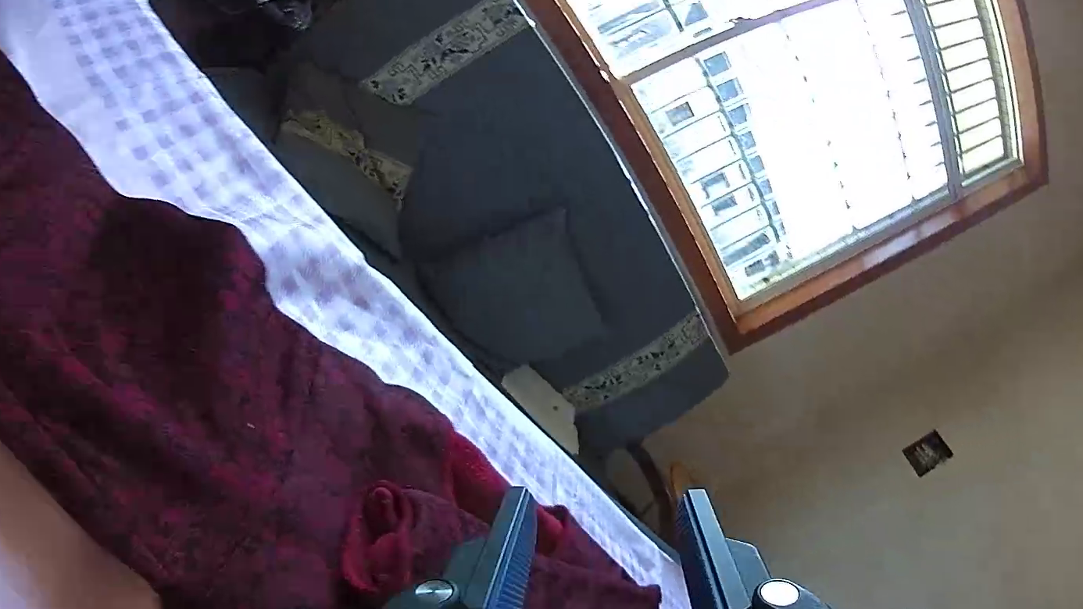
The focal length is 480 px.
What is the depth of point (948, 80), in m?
1.225
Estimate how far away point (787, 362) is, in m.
1.727
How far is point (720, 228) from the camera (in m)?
1.594
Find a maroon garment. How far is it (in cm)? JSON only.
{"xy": [216, 447], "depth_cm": 15.4}
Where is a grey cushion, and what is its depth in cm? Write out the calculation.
Position in the image: (516, 289)
Opposite edges: (454, 324), (580, 272)
Apparent span = sqrt((580 - 454)**2 + (324 - 272)**2) = 136 px
True span ~ 32.0 cm
Distance = focal length * true span / apparent span = 480 * 32.0 / 136 = 112.9 cm
